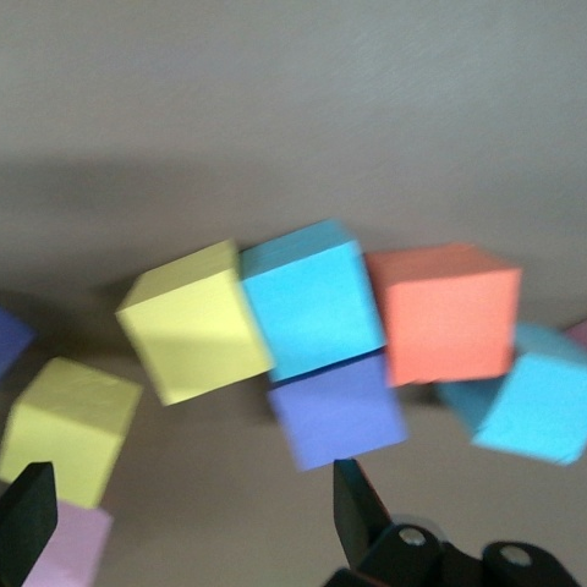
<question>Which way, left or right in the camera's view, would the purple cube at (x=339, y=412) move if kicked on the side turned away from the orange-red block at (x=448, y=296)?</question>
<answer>right</answer>
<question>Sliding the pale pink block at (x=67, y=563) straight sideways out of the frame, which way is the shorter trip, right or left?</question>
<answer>left</answer>
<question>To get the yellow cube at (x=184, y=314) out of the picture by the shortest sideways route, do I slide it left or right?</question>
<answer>left</answer>
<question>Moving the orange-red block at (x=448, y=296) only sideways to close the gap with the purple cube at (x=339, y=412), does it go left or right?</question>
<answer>left</answer>
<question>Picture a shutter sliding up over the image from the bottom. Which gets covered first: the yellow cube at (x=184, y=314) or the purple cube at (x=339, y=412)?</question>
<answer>the purple cube</answer>
